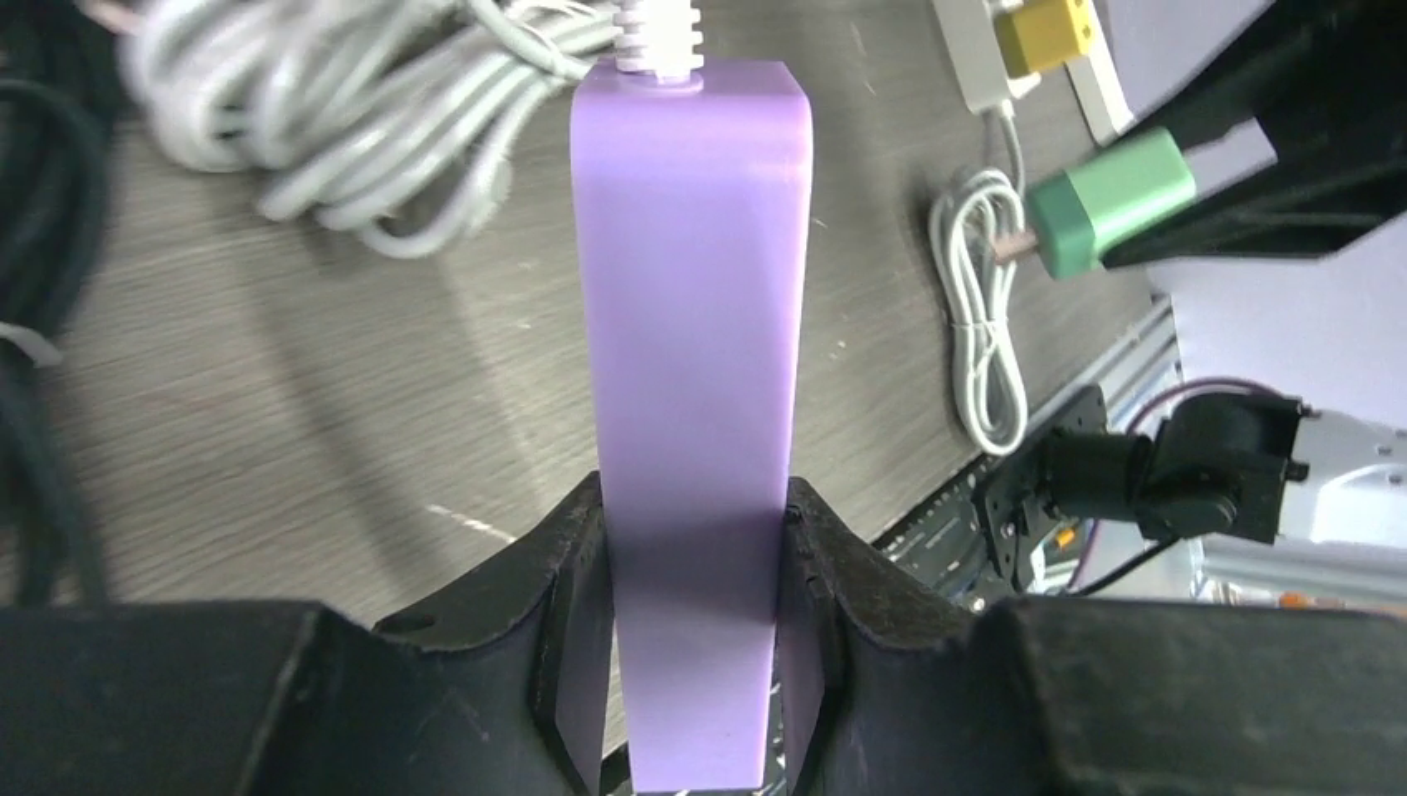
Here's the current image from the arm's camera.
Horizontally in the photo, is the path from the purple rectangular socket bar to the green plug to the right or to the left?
right

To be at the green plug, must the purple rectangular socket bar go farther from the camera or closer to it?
farther

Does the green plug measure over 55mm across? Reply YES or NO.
NO

